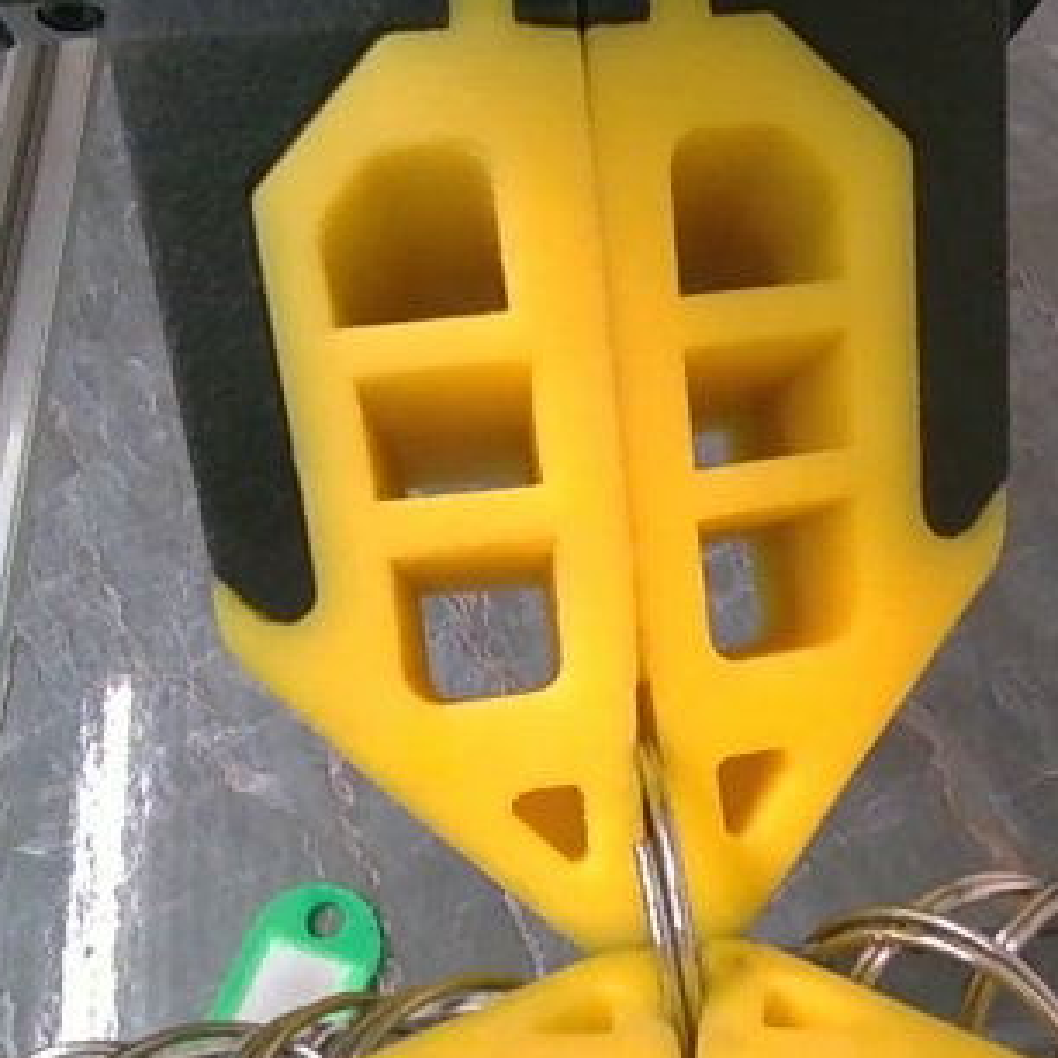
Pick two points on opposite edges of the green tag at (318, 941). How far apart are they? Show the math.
Physical span ≈ 2.5 cm
Opposite edges: (230, 968), (382, 923)
Span in pixels = √((382 − 230)² + (968 − 923)²) = 159 px
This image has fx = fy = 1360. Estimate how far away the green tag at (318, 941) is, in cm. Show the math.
Depth = focal length × physical span / span in pixels = 1360 × 2.5 / 159 = 21.4 cm
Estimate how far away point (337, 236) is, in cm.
7.9
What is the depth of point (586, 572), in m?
0.085
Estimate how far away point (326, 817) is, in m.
0.235
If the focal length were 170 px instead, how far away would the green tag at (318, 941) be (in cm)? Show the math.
Depth = focal length × physical span / span in pixels = 170 × 2.5 / 159 = 2.7 cm
